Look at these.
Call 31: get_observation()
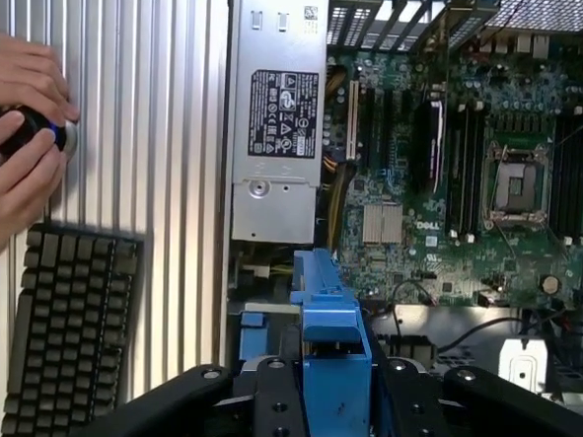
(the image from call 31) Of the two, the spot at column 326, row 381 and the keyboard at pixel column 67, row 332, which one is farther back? The keyboard at pixel column 67, row 332
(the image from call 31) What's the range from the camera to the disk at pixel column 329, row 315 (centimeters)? 12.5 cm
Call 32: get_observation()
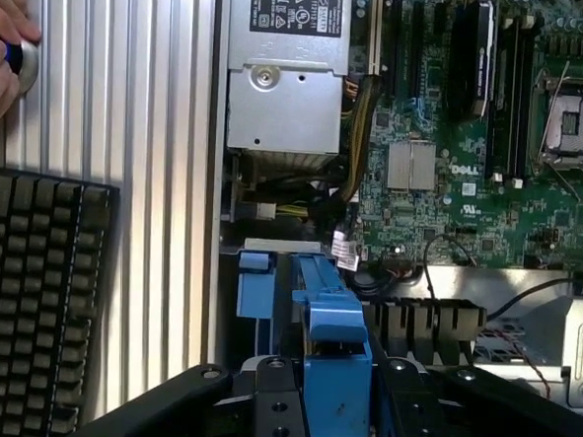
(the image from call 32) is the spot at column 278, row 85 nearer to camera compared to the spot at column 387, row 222 Yes
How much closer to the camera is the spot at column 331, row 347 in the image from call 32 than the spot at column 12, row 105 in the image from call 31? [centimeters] 28.8 cm
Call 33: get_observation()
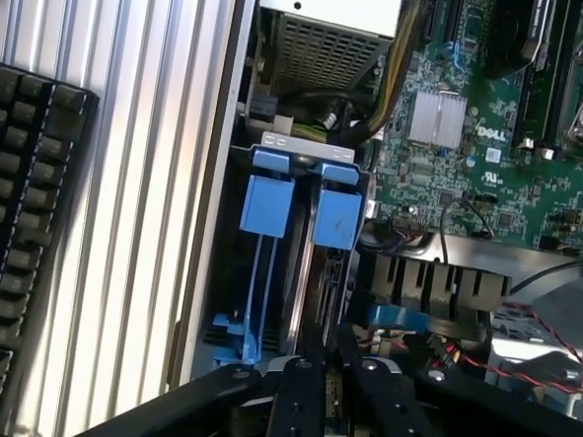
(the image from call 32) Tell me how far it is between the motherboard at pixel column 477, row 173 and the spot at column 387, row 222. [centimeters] 9.9 cm
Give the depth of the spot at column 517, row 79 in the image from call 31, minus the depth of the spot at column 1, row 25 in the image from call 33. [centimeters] 12.5 cm
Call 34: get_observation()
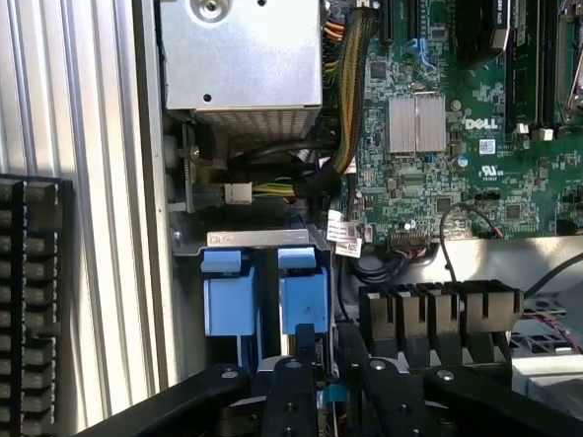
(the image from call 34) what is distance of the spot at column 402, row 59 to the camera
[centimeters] 29.8 cm
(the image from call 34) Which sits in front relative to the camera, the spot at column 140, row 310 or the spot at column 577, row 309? The spot at column 577, row 309
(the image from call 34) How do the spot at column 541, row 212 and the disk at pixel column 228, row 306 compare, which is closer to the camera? The disk at pixel column 228, row 306
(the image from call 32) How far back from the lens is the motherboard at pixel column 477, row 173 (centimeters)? 36.8 cm
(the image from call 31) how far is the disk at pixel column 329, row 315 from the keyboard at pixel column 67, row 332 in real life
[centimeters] 41.8 cm
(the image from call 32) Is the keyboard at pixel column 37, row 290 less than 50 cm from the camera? Yes
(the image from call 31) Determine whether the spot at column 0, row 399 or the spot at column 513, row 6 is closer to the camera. The spot at column 513, row 6
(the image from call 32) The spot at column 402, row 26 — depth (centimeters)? 35.7 cm
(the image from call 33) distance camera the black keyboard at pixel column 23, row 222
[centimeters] 28.9 cm
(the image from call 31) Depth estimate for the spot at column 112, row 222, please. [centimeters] 46.4 cm
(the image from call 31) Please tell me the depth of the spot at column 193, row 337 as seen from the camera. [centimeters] 47.5 cm
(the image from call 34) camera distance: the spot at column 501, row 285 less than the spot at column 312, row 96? No
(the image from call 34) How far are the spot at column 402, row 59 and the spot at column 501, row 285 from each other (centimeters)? 18.2 cm
